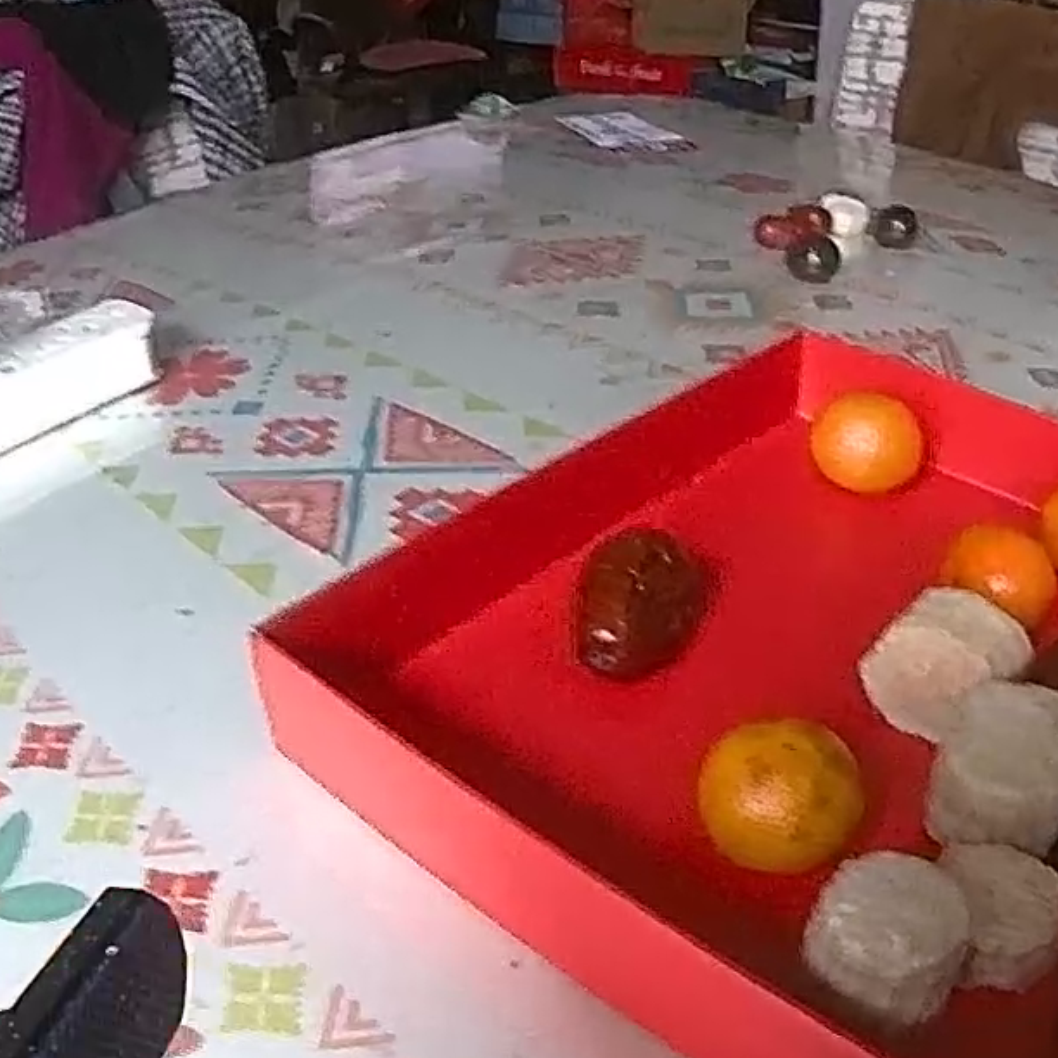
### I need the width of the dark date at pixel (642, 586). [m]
about 0.03 metres

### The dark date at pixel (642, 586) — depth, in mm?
about 259 millimetres

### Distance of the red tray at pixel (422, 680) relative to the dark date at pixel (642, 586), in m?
about 0.06 metres

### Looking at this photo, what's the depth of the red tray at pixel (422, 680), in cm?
about 26 centimetres

